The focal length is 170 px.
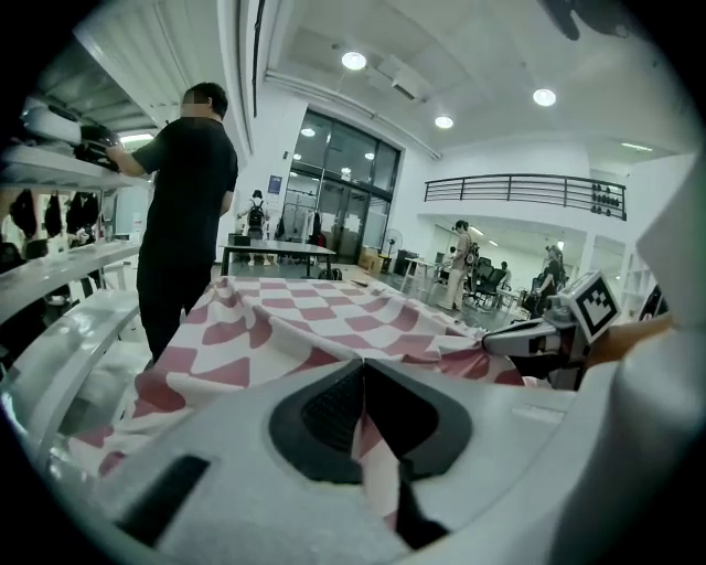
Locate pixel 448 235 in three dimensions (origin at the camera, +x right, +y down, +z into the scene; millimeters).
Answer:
(3826, -1828, 6476)

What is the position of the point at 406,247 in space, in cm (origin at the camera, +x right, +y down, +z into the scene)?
(177.6, -114.0, 597.4)

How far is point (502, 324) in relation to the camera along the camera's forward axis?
2.650 metres

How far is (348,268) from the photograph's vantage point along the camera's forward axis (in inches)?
186.53

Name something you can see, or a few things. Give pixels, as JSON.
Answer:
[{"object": "tablecloth", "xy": [320, 327]}]

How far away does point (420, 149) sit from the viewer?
16.662ft

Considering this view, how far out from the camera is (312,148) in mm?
3855

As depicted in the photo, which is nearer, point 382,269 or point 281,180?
point 281,180

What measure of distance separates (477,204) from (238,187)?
6.351 metres

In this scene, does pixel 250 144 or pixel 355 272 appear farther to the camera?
pixel 355 272

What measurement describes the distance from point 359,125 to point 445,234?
517.3cm

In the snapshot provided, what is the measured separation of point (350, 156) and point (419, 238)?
12.668ft

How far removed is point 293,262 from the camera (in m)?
3.999

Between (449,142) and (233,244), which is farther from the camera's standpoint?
(449,142)

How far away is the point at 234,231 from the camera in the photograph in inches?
119.59

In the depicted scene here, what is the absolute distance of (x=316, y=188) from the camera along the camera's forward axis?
13.934ft

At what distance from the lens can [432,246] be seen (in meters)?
6.283

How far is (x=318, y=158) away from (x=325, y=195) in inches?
43.57
